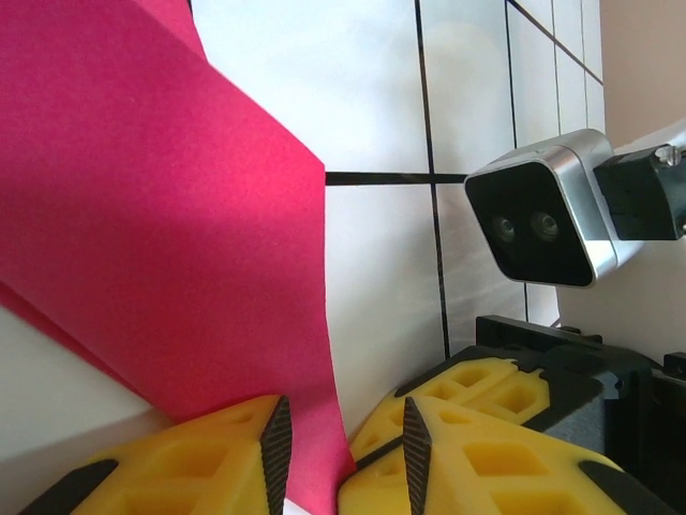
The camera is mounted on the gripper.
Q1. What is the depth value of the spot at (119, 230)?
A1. 0.074 m

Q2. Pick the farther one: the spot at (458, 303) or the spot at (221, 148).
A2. the spot at (458, 303)

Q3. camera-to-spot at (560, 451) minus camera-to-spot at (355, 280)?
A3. -0.064 m

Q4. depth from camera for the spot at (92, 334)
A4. 0.074 m

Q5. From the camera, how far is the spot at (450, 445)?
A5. 0.067 m

